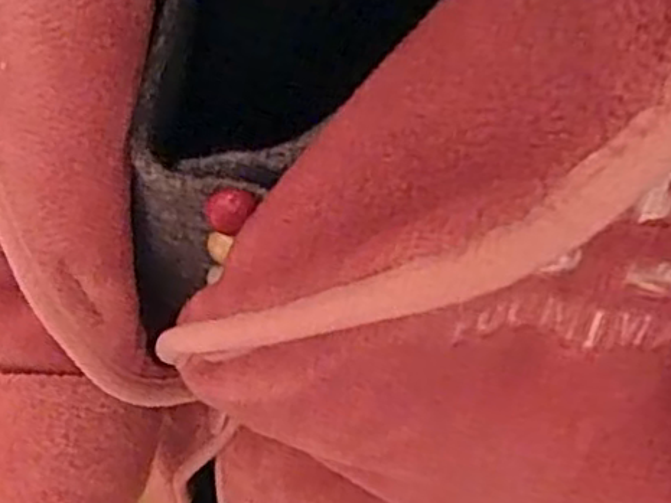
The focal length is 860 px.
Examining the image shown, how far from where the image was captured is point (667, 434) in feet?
0.767

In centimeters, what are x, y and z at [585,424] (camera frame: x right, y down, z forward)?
(5.8, 4.4, 23.9)

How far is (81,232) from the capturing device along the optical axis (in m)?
0.224

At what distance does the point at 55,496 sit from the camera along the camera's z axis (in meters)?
0.331

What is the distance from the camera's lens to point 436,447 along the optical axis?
0.253 metres

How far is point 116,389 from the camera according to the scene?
276 mm

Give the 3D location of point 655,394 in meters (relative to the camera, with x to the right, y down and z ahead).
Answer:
(0.070, 0.034, 0.231)

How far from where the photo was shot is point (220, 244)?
0.240 m

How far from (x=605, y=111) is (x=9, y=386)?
0.874ft

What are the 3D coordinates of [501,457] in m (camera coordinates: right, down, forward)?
(0.041, 0.056, 0.251)

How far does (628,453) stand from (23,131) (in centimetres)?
17.1

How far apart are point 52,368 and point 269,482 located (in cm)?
10.4

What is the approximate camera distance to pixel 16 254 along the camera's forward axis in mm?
232

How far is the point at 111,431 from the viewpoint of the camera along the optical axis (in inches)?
13.75

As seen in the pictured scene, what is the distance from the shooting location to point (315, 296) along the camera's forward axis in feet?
0.593
